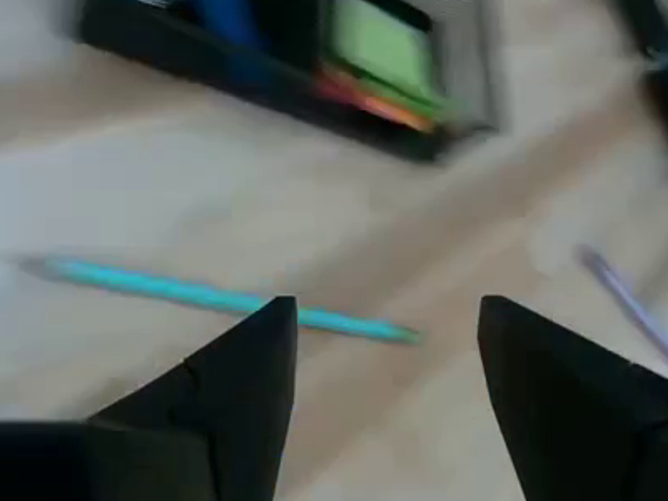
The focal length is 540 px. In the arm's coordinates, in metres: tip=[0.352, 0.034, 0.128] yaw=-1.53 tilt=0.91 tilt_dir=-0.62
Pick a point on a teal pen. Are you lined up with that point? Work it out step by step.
Teal pen: pixel (84, 273)
Going straight down, the gripper lands at: (153, 366)
Offset right in the picture ≈ -0.031 m
Offset up in the picture ≈ 0.033 m
Picture right, in the arm's axes = (cos(yaw), sin(yaw)) = (cos(-1.53), sin(-1.53)) = (0.041, -0.999)
Picture up, in the arm's axes = (-sin(yaw), cos(yaw)) = (0.999, 0.041)
Move = offset right × picture right + offset up × picture up = -0.031 × (0.041, -0.999) + 0.033 × (0.999, 0.041) = (0.032, 0.032) m
New position = tip + move = (0.352, 0.034) + (0.032, 0.032) = (0.384, 0.066) m
Length of the move = √(0.032² + 0.032²) = 0.045 m
Lined up (within 0.02 m)? 0.045 ≥ 0.02, so no
